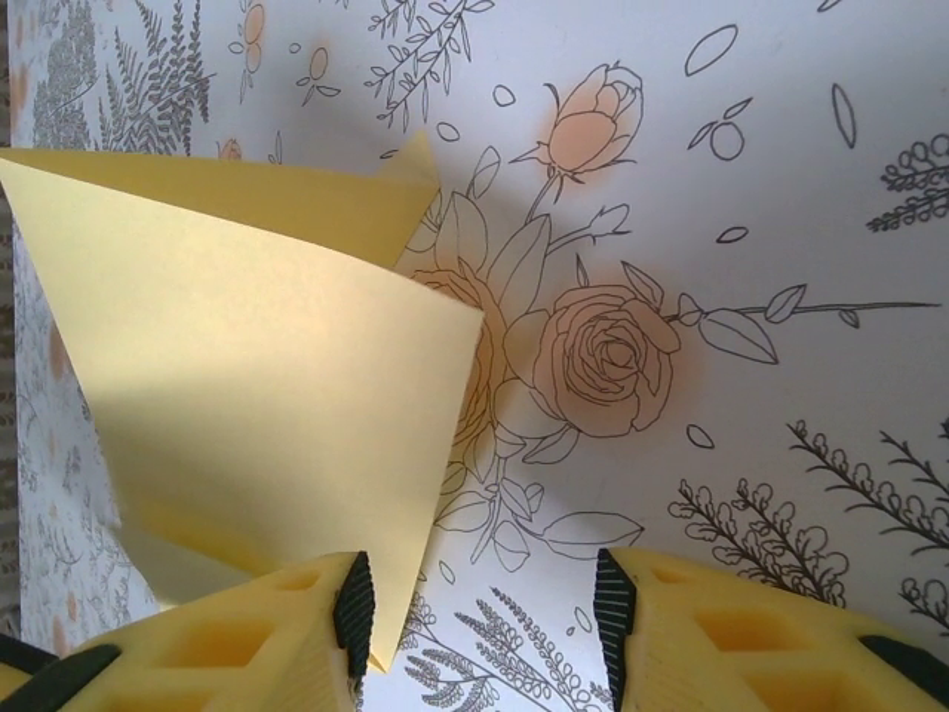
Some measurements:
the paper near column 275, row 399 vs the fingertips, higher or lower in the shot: Higher.
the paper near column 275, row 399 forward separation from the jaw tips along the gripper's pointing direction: 3.5 cm.
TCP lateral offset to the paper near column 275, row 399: Left 4.3 cm.
